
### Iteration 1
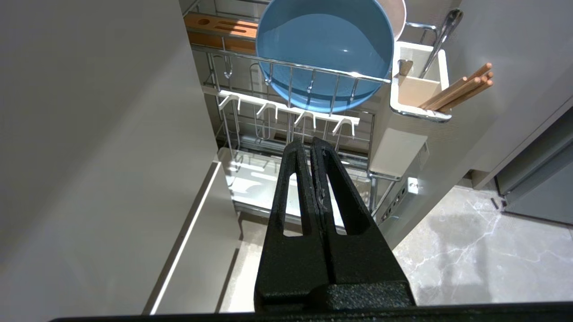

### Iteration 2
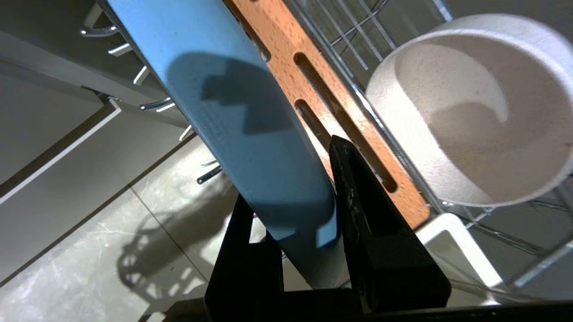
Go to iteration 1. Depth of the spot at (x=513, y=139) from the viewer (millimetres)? 798 millimeters from the camera.
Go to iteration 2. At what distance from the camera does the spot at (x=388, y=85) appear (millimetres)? Roughly 193 millimeters from the viewpoint.
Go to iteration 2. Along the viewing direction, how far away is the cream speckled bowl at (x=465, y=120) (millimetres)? Approximately 188 millimeters.
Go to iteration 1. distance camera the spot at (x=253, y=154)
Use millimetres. It's roughly 871 millimeters from the lens.
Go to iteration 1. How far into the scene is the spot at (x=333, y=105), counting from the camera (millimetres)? Somewhere near 477 millimeters.
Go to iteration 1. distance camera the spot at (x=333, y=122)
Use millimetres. Estimated at 534 millimeters.
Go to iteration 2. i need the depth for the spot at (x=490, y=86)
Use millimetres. Around 169 millimeters.
